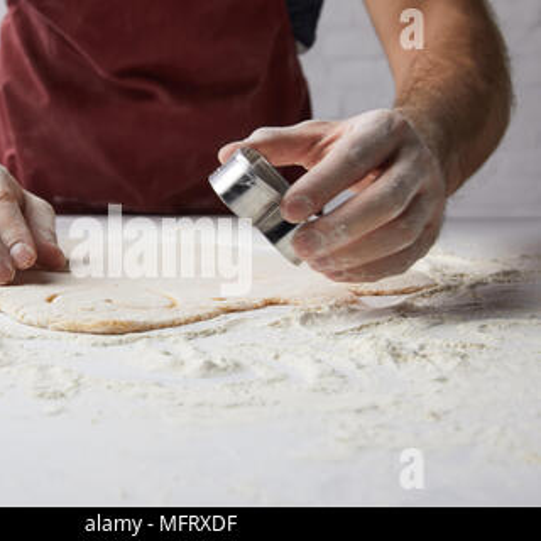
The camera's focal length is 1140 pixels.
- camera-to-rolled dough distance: 31.5 inches
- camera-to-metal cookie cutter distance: 27.4 inches
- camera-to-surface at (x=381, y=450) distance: 21.6 inches
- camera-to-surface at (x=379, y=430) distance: 22.3 inches
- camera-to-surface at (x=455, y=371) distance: 25.1 inches
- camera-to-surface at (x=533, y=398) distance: 23.7 inches
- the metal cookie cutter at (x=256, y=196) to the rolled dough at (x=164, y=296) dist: 5.3 inches
